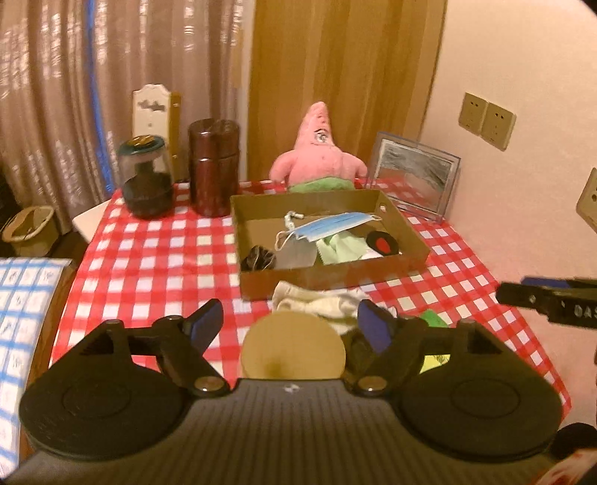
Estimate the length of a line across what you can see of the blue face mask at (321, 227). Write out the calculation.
True size ≈ 20.3 cm
Edges: (275, 243), (367, 213)
Size in the image = √((367 − 275)² + (243 − 213)²) = 97 px
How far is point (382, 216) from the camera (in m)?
0.61
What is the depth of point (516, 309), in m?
0.43
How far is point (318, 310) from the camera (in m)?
0.33
